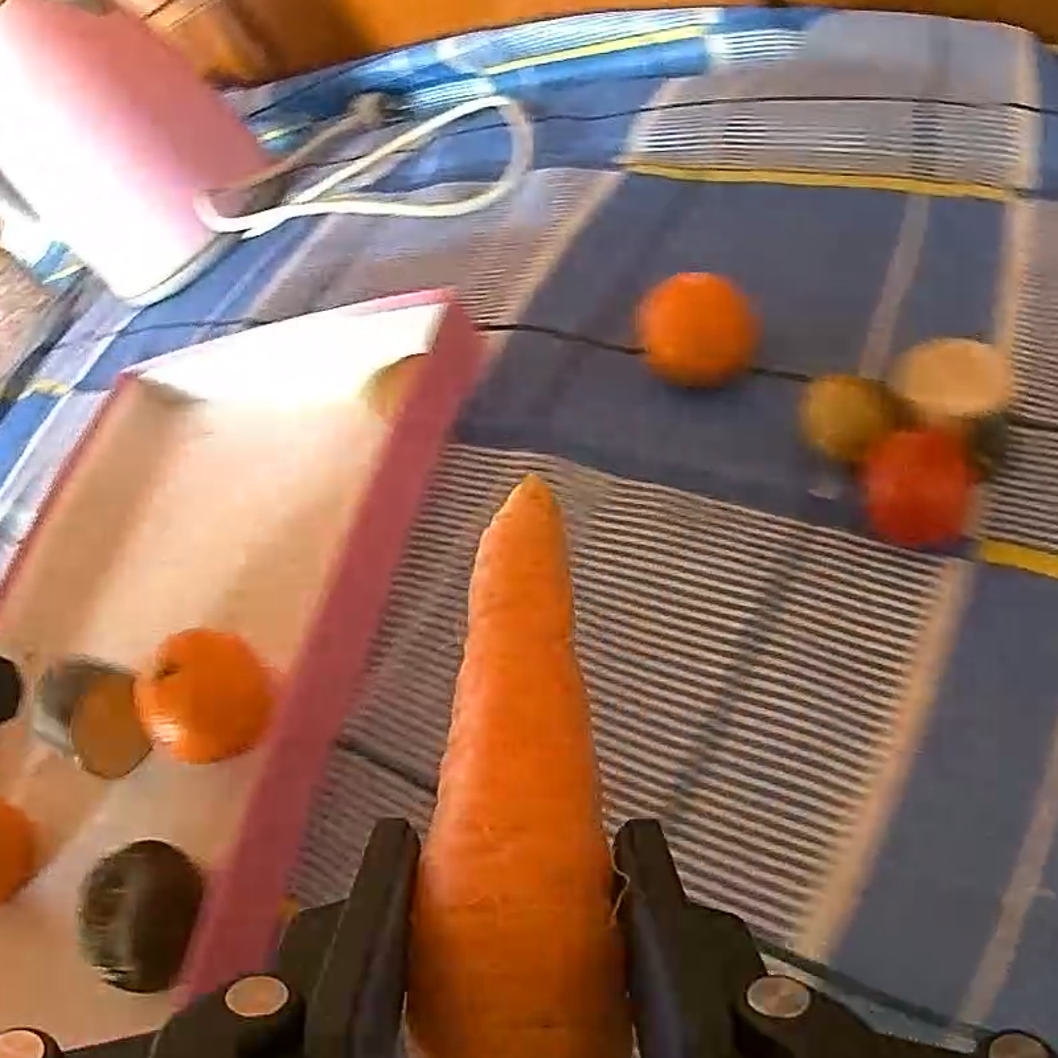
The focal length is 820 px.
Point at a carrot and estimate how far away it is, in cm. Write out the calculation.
Pixel: (517, 759)
Endpoints: (418, 868), (611, 859)
Span in pixels = √((611 − 418)² + (868 − 859)²) = 193 px
True span ≈ 2.6 cm
Depth = focal length × true span ÷ span in pixels = 820 × 2.6 ÷ 193 = 11.0 cm
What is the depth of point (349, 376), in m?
0.302
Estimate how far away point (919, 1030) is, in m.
0.130
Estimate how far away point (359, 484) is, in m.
0.270
